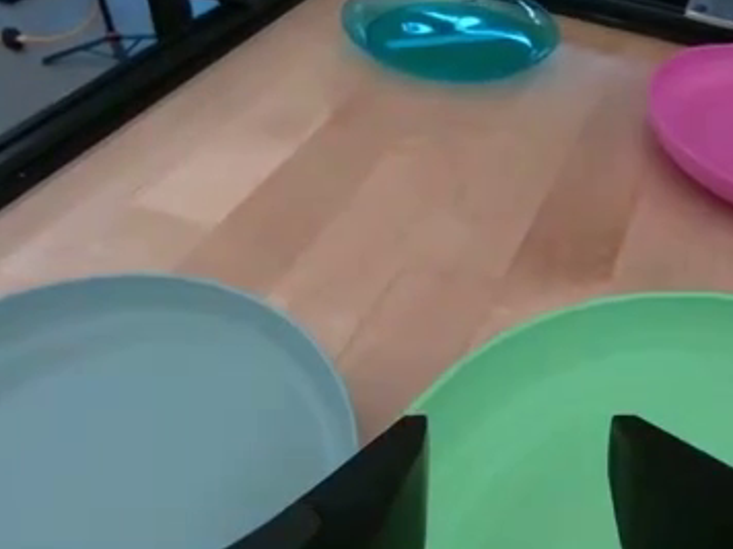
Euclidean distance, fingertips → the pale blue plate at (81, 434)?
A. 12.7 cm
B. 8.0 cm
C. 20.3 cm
C
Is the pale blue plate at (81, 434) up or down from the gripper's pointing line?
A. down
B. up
A
